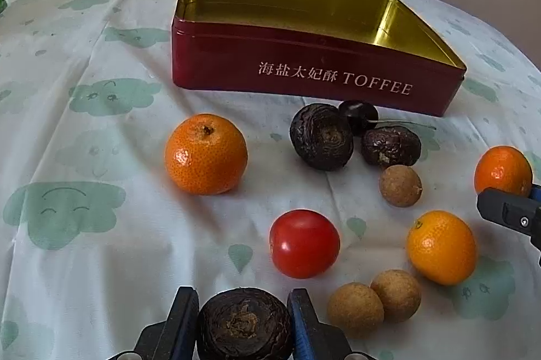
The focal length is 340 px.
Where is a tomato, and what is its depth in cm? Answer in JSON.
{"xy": [304, 240], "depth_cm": 13.6}
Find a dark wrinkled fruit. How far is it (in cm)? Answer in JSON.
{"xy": [243, 326], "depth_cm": 10.3}
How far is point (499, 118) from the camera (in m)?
0.277
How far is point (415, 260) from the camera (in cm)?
15.1
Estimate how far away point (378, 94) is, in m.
0.230
